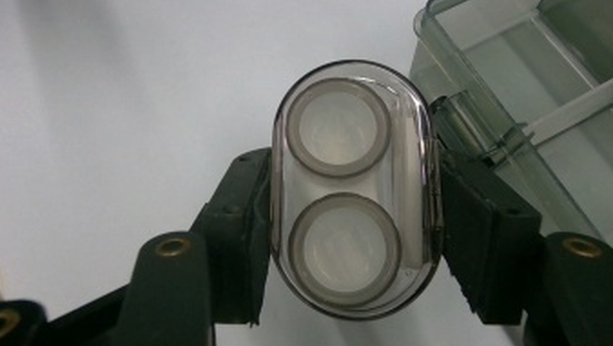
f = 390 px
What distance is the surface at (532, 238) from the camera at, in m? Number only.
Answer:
0.066
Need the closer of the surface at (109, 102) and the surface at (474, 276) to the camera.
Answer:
surface at (474, 276)
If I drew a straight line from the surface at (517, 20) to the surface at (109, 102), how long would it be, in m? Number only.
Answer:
0.172
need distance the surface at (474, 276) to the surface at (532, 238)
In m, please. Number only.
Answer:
0.013
